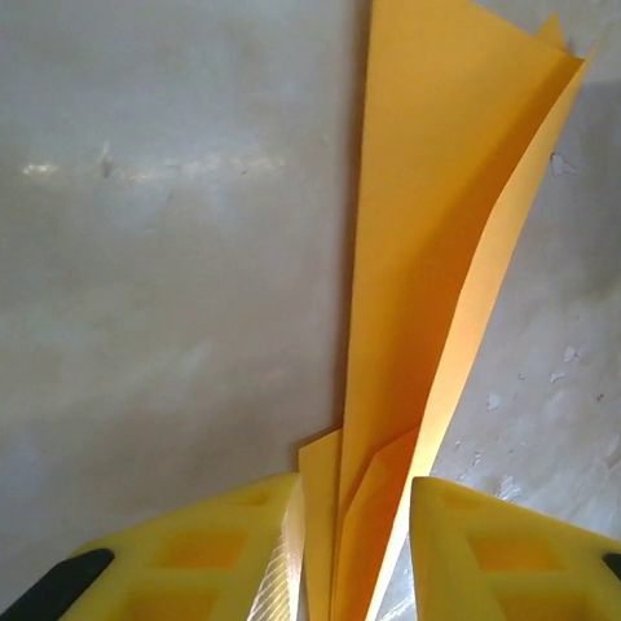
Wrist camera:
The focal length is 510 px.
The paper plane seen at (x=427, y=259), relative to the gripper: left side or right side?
right
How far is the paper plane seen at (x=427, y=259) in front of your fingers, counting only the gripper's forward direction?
5.1 cm
